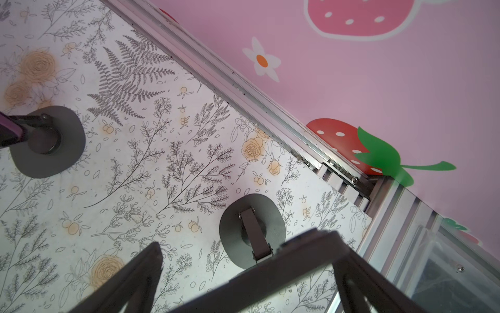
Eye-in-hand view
Q: For alignment with the grey round-based phone stand seen at <39, 165>, what lateral step should the arm take? Give it in centimetres. Number only. Positive means right.
A: -25.1
Q: How much approach distance remains between the fingertips and the grey round-based phone stand seen at <39, 165>? Give it in centimetres. Number only.
A: 12.5
